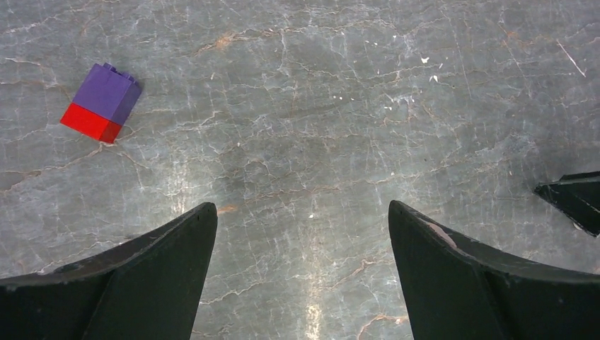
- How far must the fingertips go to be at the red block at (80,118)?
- 21.6 cm.
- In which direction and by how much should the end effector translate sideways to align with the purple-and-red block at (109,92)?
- Left by 16.1 cm.
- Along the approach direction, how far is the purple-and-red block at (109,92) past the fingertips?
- 13.2 cm.
